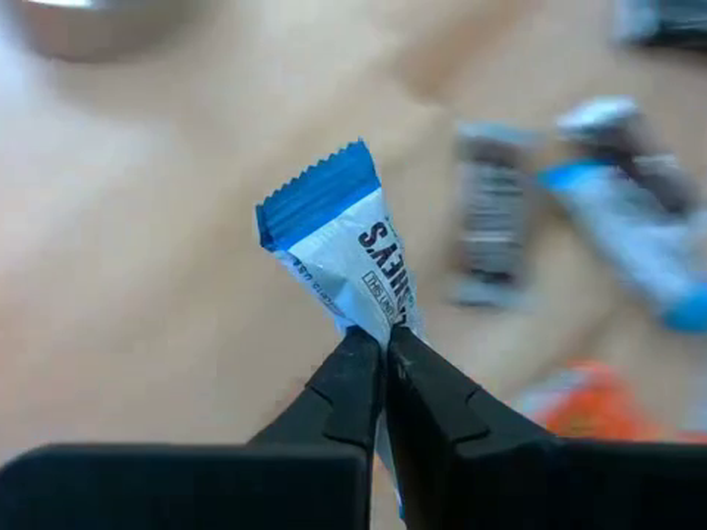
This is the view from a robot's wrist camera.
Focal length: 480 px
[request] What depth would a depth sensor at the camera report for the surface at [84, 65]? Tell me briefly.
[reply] Maybe 0.24 metres.
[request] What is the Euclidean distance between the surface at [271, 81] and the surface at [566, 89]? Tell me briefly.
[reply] 0.16 metres
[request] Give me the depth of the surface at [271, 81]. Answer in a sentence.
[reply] Its depth is about 0.24 metres.
